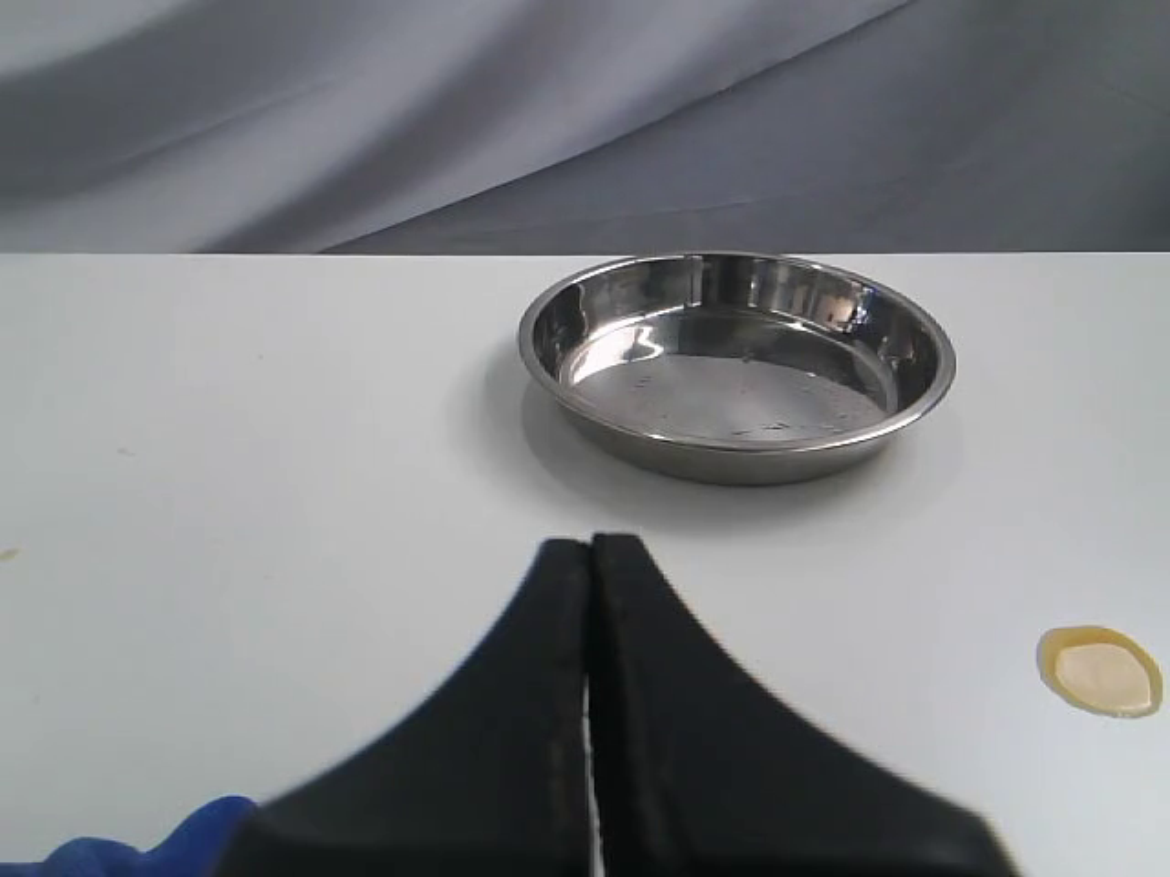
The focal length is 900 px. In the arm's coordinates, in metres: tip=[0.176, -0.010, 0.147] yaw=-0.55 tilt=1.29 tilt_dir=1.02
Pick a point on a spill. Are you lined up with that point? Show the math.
Spill: at (1099, 669)
Going straight down, the gripper lands: below the image
Error right in the image ≈ 0.195 m
Error up in the image ≈ 0.139 m
Image right, in the arm's axes = (cos(yaw), sin(yaw)) = (cos(-0.55), sin(-0.55)) = (0.853, -0.523)
Image up, in the arm's axes = (-sin(yaw), cos(yaw)) = (0.523, 0.853)
Move = error right × image right + error up × image up = 0.195 × (0.853, -0.523) + 0.139 × (0.523, 0.853) = (0.239, 0.017) m
New position = tip + move = (0.176, -0.010) + (0.239, 0.017) = (0.415, 0.007) m
Length of the move = √(0.239² + 0.017²) = 0.240 m
Lined up (within 0.02 m)? 0.240 ≥ 0.02, so no
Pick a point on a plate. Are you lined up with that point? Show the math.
Plate: at (741, 360)
Going straight down, the gripper lands: below the image
Error right in the image ≈ 0.098 m
Error up in the image ≈ 0.382 m
Image right, in the arm's axes = (cos(yaw), sin(yaw)) = (cos(-0.55), sin(-0.55)) = (0.853, -0.523)
Image up, in the arm's axes = (-sin(yaw), cos(yaw)) = (0.523, 0.853)
Move = error right × image right + error up × image up = 0.098 × (0.853, -0.523) + 0.382 × (0.523, 0.853) = (0.283, 0.275) m
New position = tip + move = (0.176, -0.010) + (0.283, 0.275) = (0.459, 0.265) m
Length of the move = √(0.283² + 0.275²) = 0.395 m
Lined up (within 0.02 m)? 0.395 ≥ 0.02, so no
